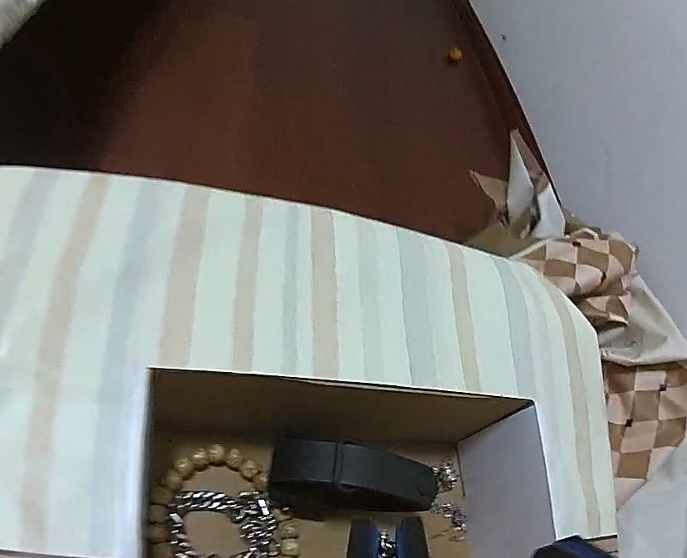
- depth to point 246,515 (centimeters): 21.6
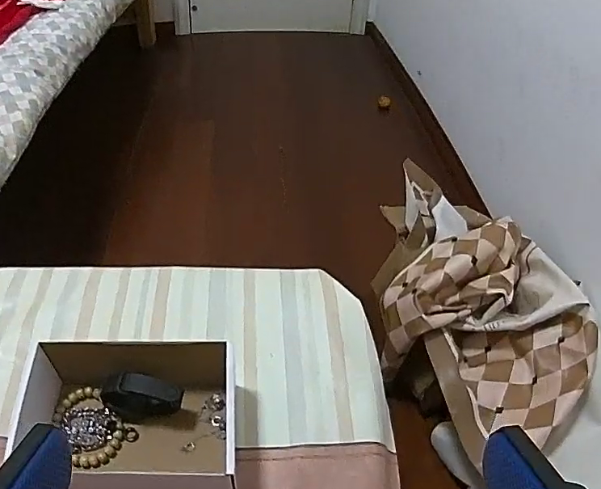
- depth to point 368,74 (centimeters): 202.3
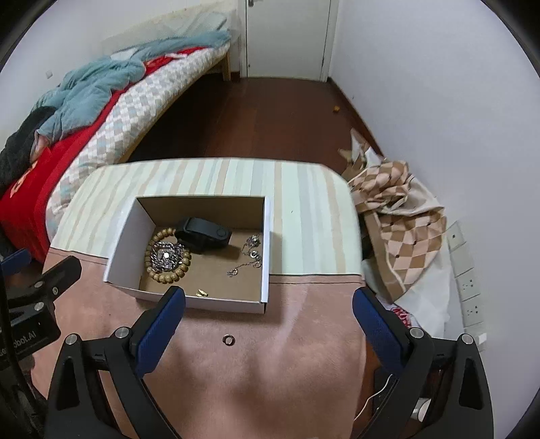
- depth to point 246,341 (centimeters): 21.7
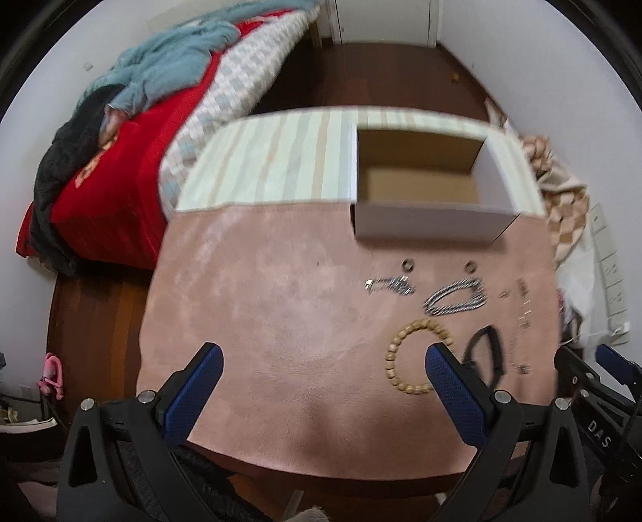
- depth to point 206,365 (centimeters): 8.9
